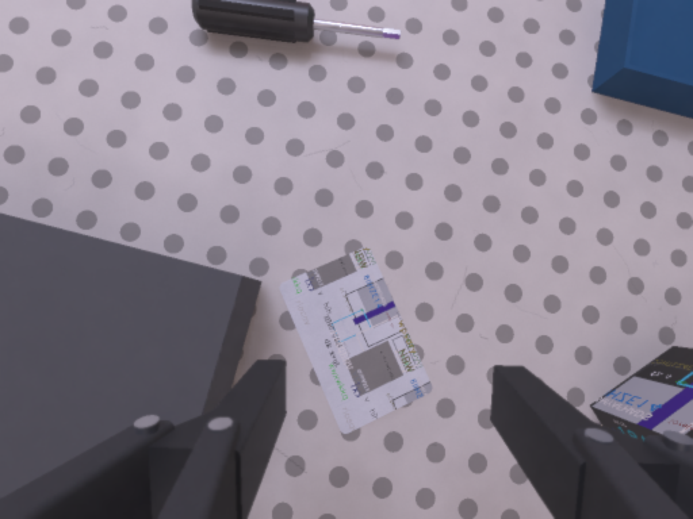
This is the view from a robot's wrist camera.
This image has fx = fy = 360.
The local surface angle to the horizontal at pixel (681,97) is 90 degrees.
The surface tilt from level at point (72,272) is 0 degrees.
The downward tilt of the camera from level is 83 degrees.
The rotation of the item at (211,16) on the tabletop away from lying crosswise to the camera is 5 degrees.
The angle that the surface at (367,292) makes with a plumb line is 90 degrees.
